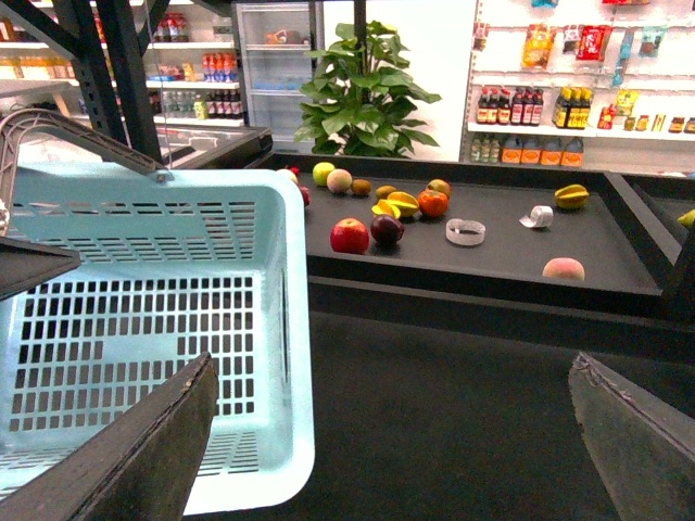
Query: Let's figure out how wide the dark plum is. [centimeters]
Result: 8.6
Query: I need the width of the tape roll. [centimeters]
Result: 9.9
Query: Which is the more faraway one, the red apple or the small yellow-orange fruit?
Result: small yellow-orange fruit
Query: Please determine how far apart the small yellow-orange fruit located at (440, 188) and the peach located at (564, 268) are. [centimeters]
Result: 48.2
